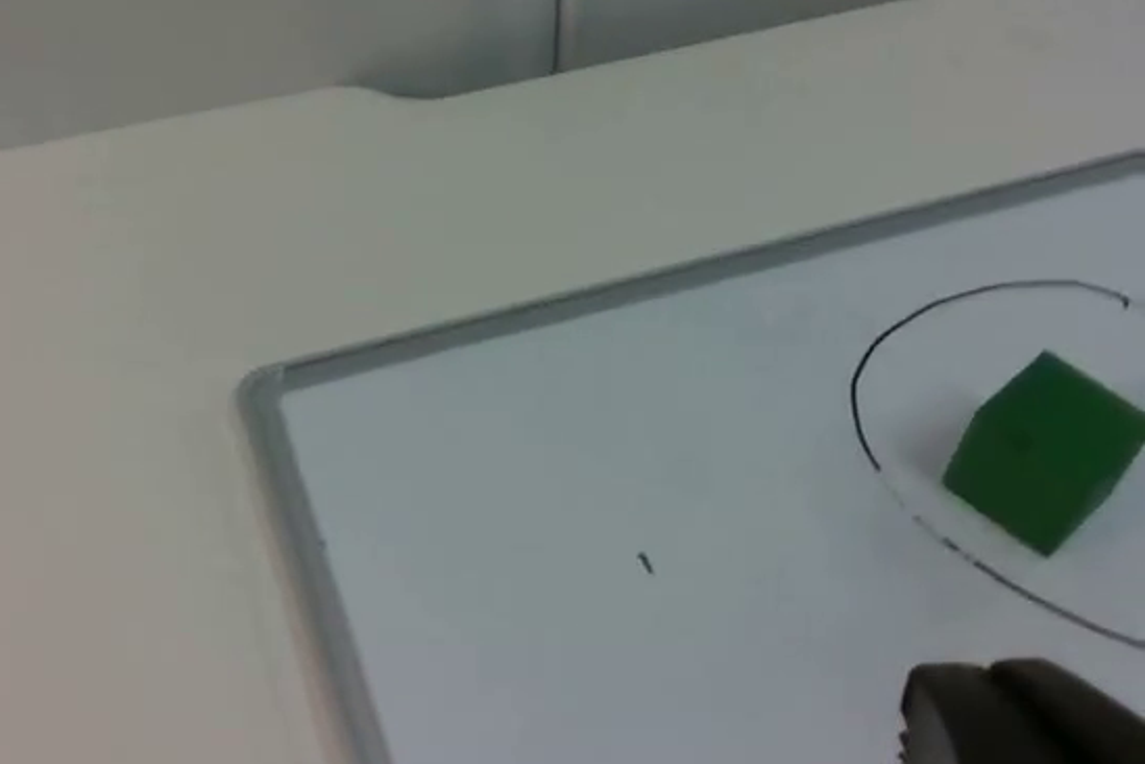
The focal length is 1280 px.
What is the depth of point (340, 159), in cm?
66.8
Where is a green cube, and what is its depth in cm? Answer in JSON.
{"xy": [1041, 451], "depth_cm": 48.9}
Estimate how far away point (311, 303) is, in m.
0.60
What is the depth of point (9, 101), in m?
0.67
